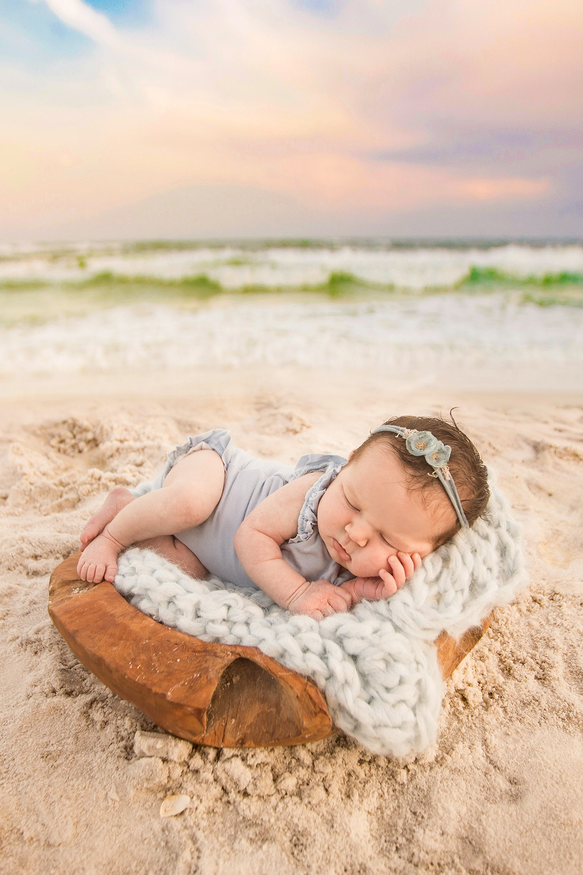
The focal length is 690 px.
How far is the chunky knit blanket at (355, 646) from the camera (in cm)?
53.0
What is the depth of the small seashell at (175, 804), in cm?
47.2
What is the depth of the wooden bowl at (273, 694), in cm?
49.0
